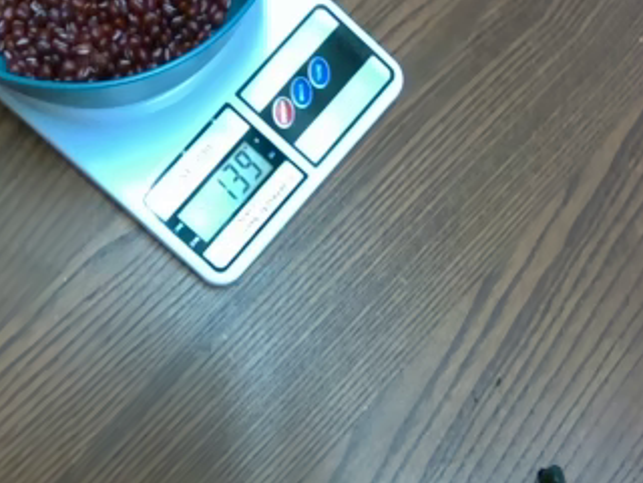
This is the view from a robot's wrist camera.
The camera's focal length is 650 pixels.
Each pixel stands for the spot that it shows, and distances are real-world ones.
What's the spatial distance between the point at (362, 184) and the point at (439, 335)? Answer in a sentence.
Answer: The distance of the point at (362, 184) from the point at (439, 335) is about 8.9 cm.
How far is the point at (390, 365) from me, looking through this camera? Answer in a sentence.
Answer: The distance between the lens and the point at (390, 365) is 34.4 cm.
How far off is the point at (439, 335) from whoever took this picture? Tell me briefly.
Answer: The depth of the point at (439, 335) is 35.2 cm.
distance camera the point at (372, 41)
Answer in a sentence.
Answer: The point at (372, 41) has a depth from the camera of 35.8 cm.
